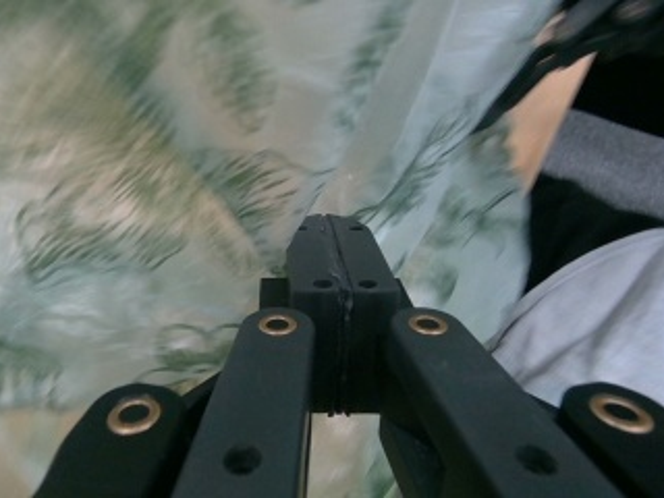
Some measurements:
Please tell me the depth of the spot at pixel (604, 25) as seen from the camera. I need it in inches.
7 in

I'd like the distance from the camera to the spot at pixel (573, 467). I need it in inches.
2 in

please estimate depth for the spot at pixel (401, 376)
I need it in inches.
3 in

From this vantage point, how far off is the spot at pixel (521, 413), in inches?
2 in

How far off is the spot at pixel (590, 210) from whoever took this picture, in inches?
16 in

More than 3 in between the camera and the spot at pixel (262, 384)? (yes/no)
No

